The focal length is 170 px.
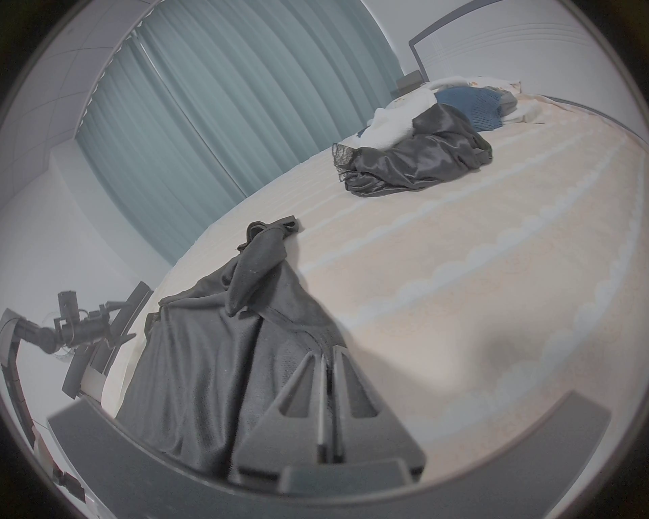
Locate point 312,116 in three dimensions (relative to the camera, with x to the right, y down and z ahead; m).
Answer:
(-0.091, -1.120, 1.136)

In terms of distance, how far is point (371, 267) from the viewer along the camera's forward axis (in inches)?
5.64

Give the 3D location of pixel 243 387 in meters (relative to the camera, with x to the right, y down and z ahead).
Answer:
(-0.063, 0.100, 0.111)

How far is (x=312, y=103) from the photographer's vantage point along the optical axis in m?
1.07

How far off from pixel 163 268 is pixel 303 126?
2.46m

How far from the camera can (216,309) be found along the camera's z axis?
20.7 cm

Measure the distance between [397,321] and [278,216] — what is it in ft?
1.15

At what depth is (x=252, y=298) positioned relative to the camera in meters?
0.17

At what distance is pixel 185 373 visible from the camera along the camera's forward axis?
140mm

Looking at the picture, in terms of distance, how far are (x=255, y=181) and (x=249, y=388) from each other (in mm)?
1670

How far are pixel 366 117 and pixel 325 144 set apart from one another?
1.363 feet

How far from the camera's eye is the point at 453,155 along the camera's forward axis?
0.492 feet

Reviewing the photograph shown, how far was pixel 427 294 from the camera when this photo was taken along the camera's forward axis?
102 mm

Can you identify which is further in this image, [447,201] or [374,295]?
[447,201]

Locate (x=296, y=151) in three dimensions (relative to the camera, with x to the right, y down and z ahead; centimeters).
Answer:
(-22.3, -90.1, 130.6)

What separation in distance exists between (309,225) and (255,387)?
0.21 metres

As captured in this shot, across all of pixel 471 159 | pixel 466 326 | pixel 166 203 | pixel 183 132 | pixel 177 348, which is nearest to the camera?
pixel 466 326

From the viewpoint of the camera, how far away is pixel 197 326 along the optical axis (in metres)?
0.20

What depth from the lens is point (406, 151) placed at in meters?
0.19

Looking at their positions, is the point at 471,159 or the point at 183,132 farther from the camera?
the point at 183,132

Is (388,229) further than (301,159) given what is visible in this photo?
No

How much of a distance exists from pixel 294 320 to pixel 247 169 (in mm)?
1646

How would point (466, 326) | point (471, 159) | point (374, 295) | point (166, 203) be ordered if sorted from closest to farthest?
point (466, 326), point (374, 295), point (471, 159), point (166, 203)
